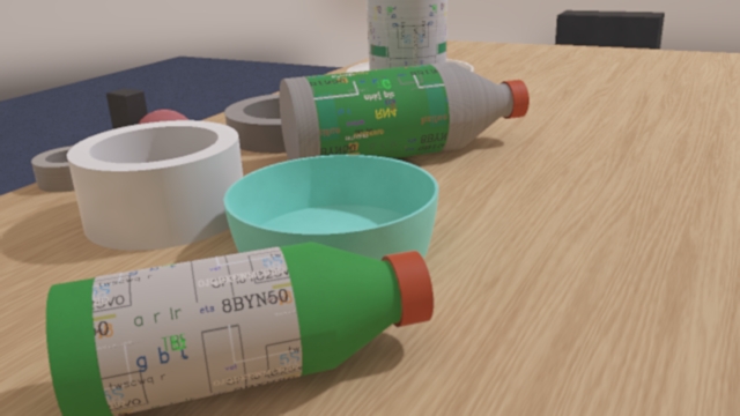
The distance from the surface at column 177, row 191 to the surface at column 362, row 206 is 0.113 meters.
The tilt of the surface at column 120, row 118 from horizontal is 90°.
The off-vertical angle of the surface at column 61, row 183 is 0°.
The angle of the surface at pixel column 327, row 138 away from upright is 4°.
